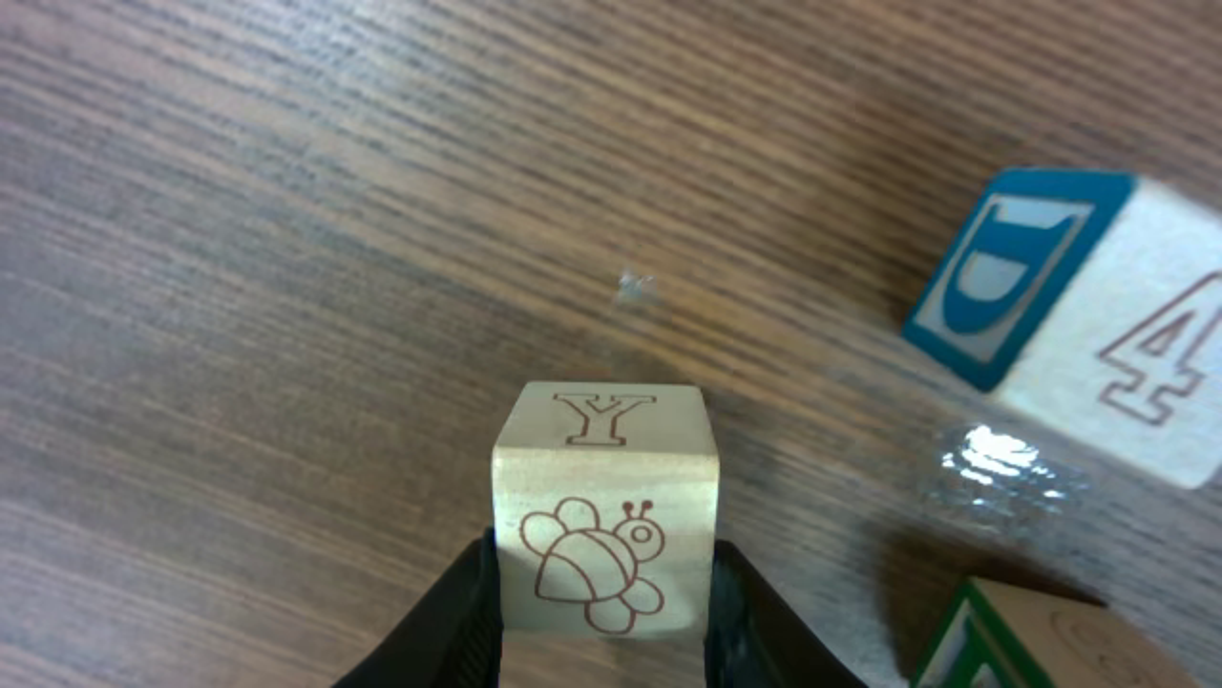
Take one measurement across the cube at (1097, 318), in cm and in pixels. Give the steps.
Actual span: about 2.9 cm
Opposite edges: (1047, 426), (1160, 185)
Span in the image = sqrt((1160 - 1047)^2 + (426 - 185)^2) = 266 px
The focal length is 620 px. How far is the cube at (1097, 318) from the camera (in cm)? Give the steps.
Depth = focal length * actual span / span in the image = 620 * 2.9 / 266 = 6.8 cm
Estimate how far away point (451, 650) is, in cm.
6.5
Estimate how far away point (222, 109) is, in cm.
10.0
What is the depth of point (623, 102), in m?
0.096
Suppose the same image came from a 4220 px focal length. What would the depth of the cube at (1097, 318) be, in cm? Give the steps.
Depth = focal length * actual span / span in the image = 4220 * 2.9 / 266 = 46.0 cm
